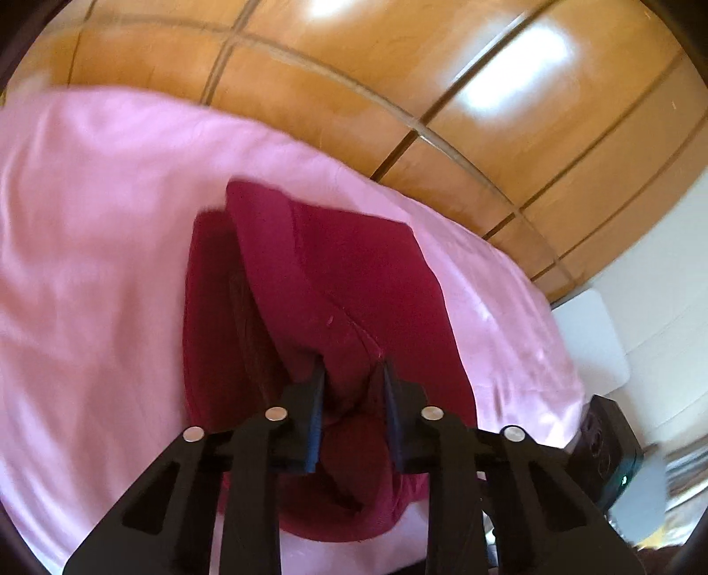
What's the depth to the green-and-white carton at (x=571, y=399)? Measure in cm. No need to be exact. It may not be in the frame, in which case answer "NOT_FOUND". NOT_FOUND
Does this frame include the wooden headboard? Yes
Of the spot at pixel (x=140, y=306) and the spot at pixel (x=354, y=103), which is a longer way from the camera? The spot at pixel (x=354, y=103)
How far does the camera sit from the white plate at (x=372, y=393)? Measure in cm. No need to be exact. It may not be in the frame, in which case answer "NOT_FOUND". NOT_FOUND
